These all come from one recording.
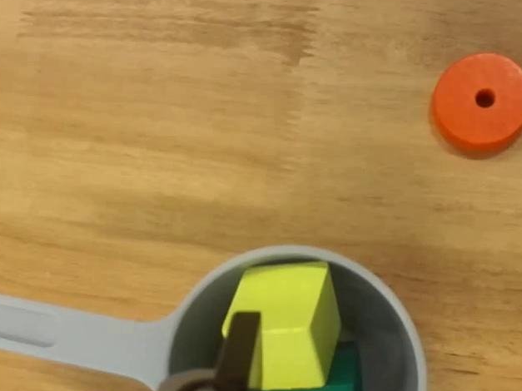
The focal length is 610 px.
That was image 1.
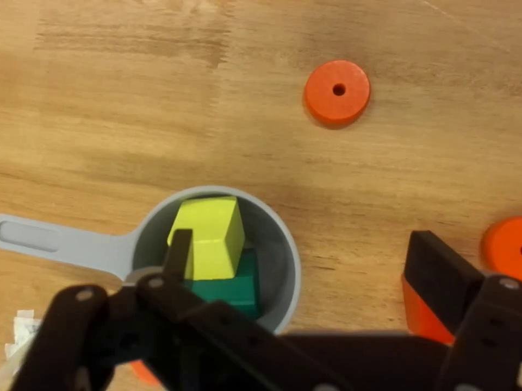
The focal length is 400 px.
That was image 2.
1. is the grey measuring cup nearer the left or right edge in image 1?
left
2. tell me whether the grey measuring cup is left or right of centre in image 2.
left
